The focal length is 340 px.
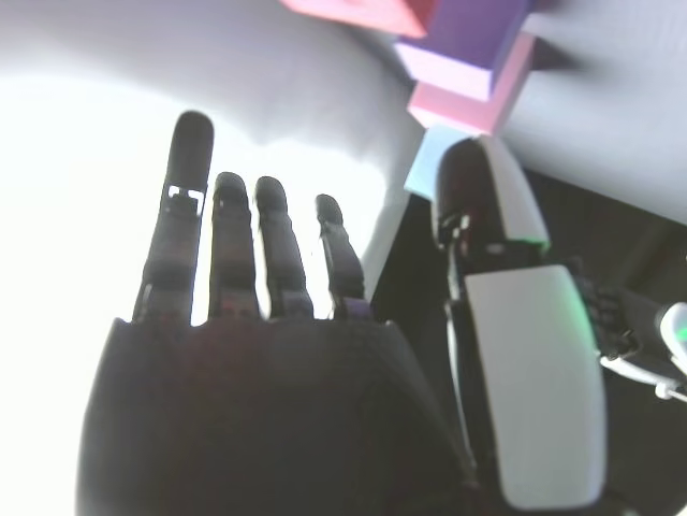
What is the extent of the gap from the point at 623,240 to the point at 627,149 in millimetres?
380

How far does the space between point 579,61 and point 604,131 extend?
0.139 metres

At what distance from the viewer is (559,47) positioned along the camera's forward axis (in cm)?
22.6

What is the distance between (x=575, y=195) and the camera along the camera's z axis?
2.165 ft

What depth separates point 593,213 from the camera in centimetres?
65.0

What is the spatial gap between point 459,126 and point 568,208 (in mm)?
562

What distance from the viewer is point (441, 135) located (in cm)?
26.1

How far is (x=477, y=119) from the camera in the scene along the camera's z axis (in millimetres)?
233

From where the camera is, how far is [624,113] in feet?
0.893

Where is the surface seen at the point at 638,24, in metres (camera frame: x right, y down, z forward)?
(0.155, -0.134, 0.167)

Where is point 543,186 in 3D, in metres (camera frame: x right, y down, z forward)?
(0.408, -0.186, 0.691)

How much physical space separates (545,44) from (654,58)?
69 millimetres

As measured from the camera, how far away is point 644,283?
63.7 cm

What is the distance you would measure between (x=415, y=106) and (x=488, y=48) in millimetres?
85

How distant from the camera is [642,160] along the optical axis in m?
0.355

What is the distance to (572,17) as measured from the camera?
18.8 centimetres

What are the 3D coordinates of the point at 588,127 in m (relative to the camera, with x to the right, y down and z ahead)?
(0.252, -0.155, 0.340)
